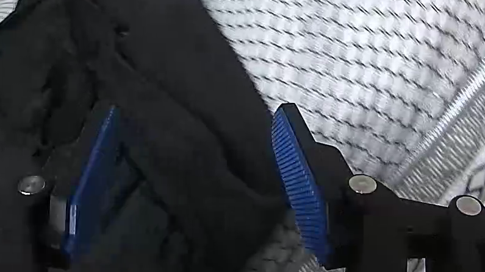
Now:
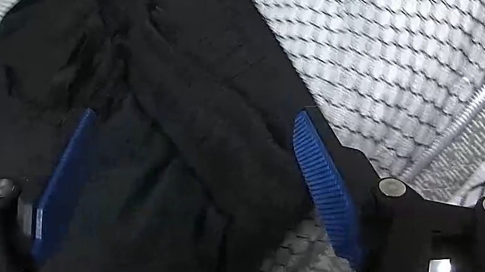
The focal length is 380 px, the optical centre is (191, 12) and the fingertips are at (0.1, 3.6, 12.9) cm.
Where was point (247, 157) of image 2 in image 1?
[209, 182]
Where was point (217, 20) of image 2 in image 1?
[181, 44]
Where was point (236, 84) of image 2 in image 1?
[199, 109]
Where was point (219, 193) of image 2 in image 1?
[183, 217]
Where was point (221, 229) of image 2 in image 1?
[184, 254]
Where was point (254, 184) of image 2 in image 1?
[216, 209]
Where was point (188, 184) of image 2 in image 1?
[154, 208]
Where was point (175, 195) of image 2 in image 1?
[141, 219]
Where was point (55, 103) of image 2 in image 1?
[34, 127]
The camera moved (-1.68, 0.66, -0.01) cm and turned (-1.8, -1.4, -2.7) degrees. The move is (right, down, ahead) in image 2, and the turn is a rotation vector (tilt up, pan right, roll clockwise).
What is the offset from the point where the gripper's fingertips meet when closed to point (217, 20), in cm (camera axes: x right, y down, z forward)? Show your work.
Match in image 1: (181, 44)
Lens distortion: small
With the camera's turn undone = (181, 44) rotated by (1.8, 1.4, 2.7) degrees = (189, 32)
Disparity in x = 189 - 217 = -28 px
Pixels from centre = 189 - 191 = -2 px
Depth = (focal length * move right - pixels from centre * move ahead) / disparity = (380 * (-1.68) - (-2) * (-0.01)) / (-28) = (-638.4 - 0.02) / (-28) = -638.42 / (-28) = 22.8 cm
Right of the camera = (x - centre x) * depth / focal length = (217 - 191) * 22.8 / 380 = 1.6 cm
Down from the camera = (y - centre y) * depth / focal length = (20 - 12) * 22.8 / 380 = 0.5 cm
Offset = (right, down, depth) - fingertips = (1.6, 0.5, 22.8) - (0.1, 3.6, 12.9) = (1.5, -3.1, 9.9) cm
If I closed now, would that point be between the fingertips? no
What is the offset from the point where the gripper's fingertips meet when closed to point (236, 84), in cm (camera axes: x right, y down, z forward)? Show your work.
Match in image 1: (199, 109)
Lens distortion: small
With the camera's turn undone = (199, 109) rotated by (1.8, 1.4, 2.7) degrees = (204, 97)
Disparity in x = 204 - 236 = -32 px
Pixels from centre = 204 - 191 = 13 px
Depth = (focal length * move right - pixels from centre * move ahead) / disparity = (380 * (-1.68) - 13 * (-0.01)) / (-32) = (-638.4 - (-0.13)) / (-32) = -638.27 / (-32) = 19.9 cm
Right of the camera = (x - centre x) * depth / focal length = (236 - 191) * 19.9 / 380 = 2.4 cm
Down from the camera = (y - centre y) * depth / focal length = (84 - 12) * 19.9 / 380 = 3.8 cm
Offset = (right, down, depth) - fingertips = (2.4, 3.8, 19.9) - (0.1, 3.6, 12.9) = (2.3, 0.2, 7.0) cm
If I closed now, would that point be between the fingertips? no
